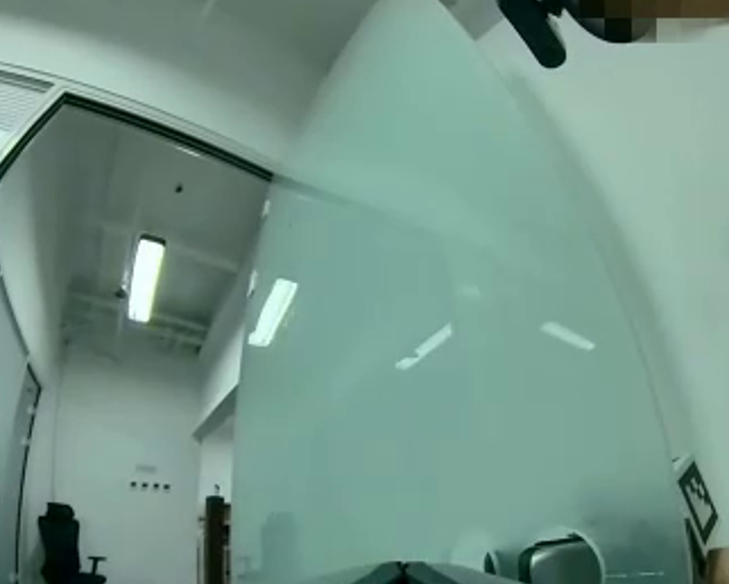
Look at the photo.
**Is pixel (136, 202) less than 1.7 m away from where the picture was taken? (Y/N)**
N.

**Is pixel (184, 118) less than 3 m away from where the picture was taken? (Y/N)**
Y.

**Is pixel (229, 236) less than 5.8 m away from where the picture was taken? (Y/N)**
Y.

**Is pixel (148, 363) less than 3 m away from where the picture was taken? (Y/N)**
N.

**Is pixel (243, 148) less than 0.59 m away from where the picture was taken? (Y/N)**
N.

